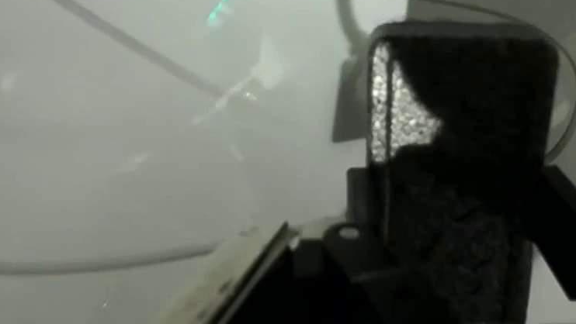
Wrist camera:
1. Depth of the surface at [449, 272] from the viewer, in inches? A rough figure will do. Digits only.
6
2. I'd like to know how much farther the surface at [26, 29] is than the surface at [420, 234] from where the camera is. [inches] A rough figure will do. Digits only.
4
3. Looking at this photo, what's the depth of the surface at [479, 45], in inches? A rough figure will do. Digits only.
6
4. Give me the depth of the surface at [562, 32]. [inches] A rough figure will do. Digits only.
13
5. From the camera's viewpoint, is the surface at [556, 182] closer in than the surface at [160, 19]?
yes
